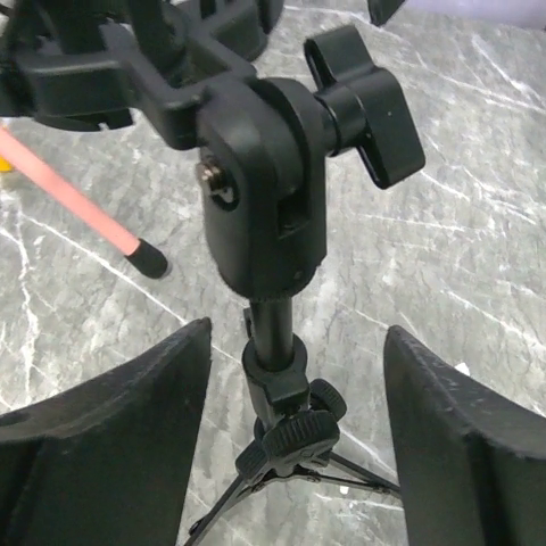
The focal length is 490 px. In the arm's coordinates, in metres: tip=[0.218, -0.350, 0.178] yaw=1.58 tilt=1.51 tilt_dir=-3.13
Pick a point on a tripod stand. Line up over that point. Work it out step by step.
Tripod stand: pixel (273, 127)
Spot straight below the gripper: (302, 469)
Gap right in the image: about -0.002 m
Gap up in the image: about -0.009 m (measured in the arm's xy plane; from this camera angle, the point appears above the landing spot)
Image right, in the arm's axes = (cos(yaw), sin(yaw)) = (cos(1.58), sin(1.58)) = (-0.009, 1.000)
Image up, in the arm's axes = (-sin(yaw), cos(yaw)) = (-1.000, -0.009)
Move = gap right * image right + gap up * image up = -0.002 * (-0.009, 1.000) + (-0.009) * (-1.000, -0.009) = (0.009, -0.002) m
Target = tip + move = (0.218, -0.350) + (0.009, -0.002) = (0.227, -0.352) m
Length of the move = sqrt(0.009^2 + (-0.002)^2) = 0.009 m
Lined up to begin with (within 0.02 m)? 0.009 < 0.02, so yes
